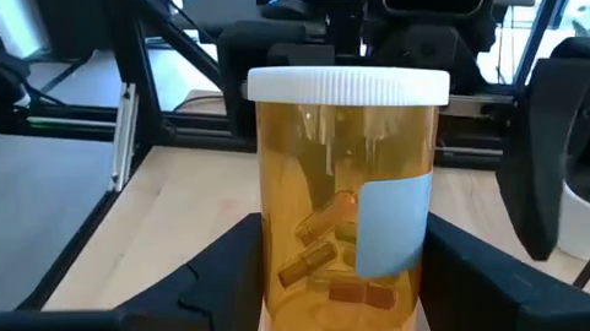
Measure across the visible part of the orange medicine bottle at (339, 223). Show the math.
Actual size: about 3.6 cm
Opposite edges: (263, 223), (426, 223)
Apparent size = 426 - 263 = 163 px
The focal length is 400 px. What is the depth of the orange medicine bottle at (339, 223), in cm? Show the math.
Distance from the camera = focal length * actual size / apparent size = 400 * 3.6 / 163 = 8.8 cm
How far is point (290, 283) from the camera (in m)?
0.09
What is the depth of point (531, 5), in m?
0.81
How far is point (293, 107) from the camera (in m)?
0.08
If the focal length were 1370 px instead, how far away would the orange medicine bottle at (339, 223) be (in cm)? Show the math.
Distance from the camera = focal length * actual size / apparent size = 1370 * 3.6 / 163 = 30.3 cm
